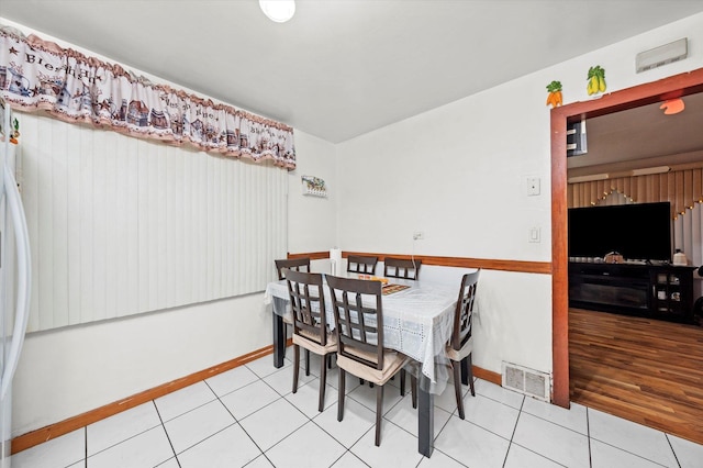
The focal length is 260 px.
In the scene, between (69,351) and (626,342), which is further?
(626,342)

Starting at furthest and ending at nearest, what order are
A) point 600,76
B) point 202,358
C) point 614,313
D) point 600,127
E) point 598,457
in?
point 614,313 > point 600,127 > point 202,358 > point 600,76 > point 598,457

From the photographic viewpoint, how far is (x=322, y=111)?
2.76 meters

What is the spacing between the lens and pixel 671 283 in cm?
380

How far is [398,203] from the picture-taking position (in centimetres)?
298

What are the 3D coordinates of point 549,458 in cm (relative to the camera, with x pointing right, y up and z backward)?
(110, -125, -147)

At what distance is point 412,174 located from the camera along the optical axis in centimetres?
285

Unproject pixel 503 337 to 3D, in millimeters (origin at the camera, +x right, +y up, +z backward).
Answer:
(1284, -876, -2230)

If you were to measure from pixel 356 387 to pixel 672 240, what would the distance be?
5391mm

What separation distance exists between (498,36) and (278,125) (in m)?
2.06

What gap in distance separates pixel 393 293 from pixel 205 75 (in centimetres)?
228

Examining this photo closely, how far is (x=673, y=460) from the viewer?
1449 mm

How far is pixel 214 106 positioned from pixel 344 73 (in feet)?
3.94

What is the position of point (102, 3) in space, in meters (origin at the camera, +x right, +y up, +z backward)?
(-1.37, 1.27, -1.45)

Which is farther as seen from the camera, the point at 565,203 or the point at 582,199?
the point at 582,199

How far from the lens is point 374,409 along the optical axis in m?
1.90

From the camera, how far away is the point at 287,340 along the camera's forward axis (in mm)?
2984

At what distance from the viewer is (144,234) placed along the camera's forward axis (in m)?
2.02

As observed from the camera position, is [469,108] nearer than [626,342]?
Yes

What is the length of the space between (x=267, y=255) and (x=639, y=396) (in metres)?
3.37

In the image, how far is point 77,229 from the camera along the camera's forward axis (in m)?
1.75

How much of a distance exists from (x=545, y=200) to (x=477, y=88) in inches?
44.6

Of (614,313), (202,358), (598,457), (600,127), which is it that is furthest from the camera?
(614,313)
